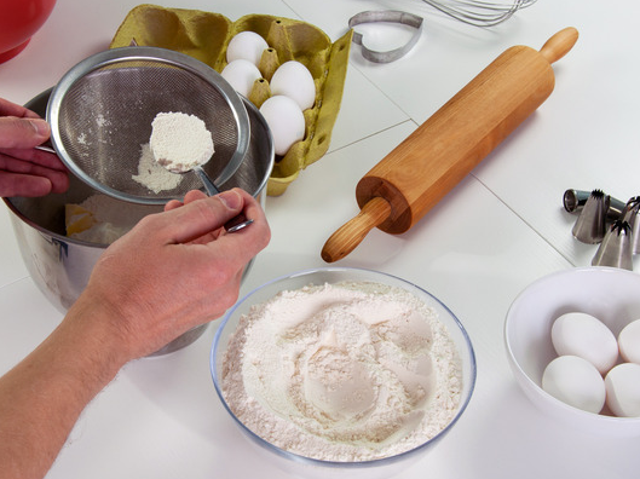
1. the metal mixing bowl near [81, 255], width
Tell me briefly.
About 22.0 centimetres.
2. How wide should I open the fingers to get around the fine mesh sieve near [128, 111]? Tell me briefly.
Around 16.6 centimetres across.
3. Which of these is closer to the viewer: the metal mixing bowl near [81, 255] or the fine mesh sieve near [128, 111]? Tell me briefly.
The metal mixing bowl, I think.
4. Measure the width of the wooden rolling pin near [451, 143] from the image. Tell me briefly.
I'd put it at 6.0 centimetres.
5. What's the camera depth reading for the wooden rolling pin near [451, 143]? Tell me briefly.
The depth is 111.6 centimetres.
